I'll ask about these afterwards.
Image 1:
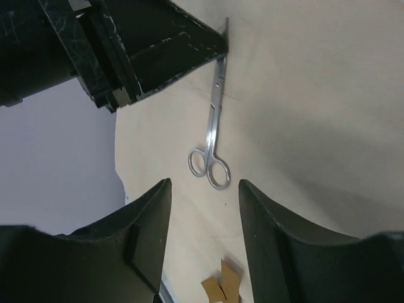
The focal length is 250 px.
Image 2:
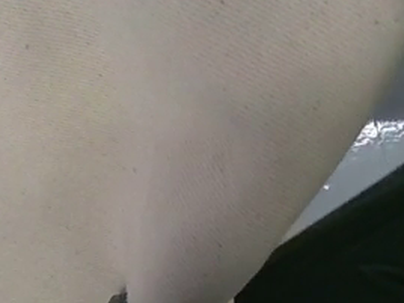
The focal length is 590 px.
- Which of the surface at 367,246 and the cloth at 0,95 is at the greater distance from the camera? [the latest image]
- The cloth at 0,95 is further away.
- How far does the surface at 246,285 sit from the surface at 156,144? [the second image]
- I get 6.6 cm.
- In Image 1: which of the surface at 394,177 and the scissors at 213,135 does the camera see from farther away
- the scissors at 213,135
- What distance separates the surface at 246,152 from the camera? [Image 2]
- About 15.7 cm from the camera.
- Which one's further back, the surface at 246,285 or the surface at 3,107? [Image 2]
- The more distant is the surface at 3,107.
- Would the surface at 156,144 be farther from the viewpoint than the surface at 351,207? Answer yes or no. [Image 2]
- yes
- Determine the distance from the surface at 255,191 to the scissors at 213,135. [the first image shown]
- Around 10.3 cm, point to point.
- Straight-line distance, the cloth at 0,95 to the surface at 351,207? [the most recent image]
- Best guess: 12.6 cm.
